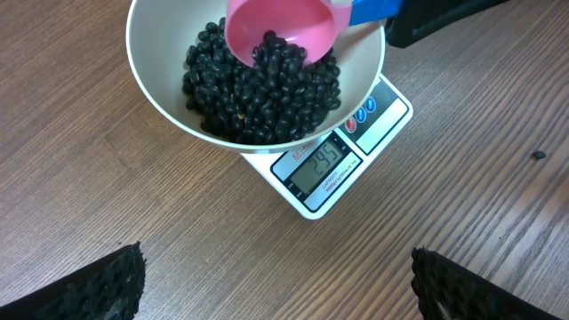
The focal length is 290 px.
Question: In the wrist camera image, does the gripper need to move up or down to point straight at the scoop @ (308, 21)?
Answer: Looks like up.

Question: how far in front of the tool tip is the display @ (318, 164), along the approach
No need to be exact.
Answer: About 0.16 meters.

Question: How far forward is the scoop @ (308, 21), measured from the fingertips along where the gripper points? No need to be exact.
Answer: The scoop @ (308, 21): 0.16 meters.

Question: Give the horizontal offset in the image from the fingertips to the display @ (318, 164). No need to be exact.
Answer: 0.03 meters to the right, approximately.

Question: Looking at the image, does the scoop @ (308, 21) sit to the right of the end effector? Reply YES or NO.
Answer: YES

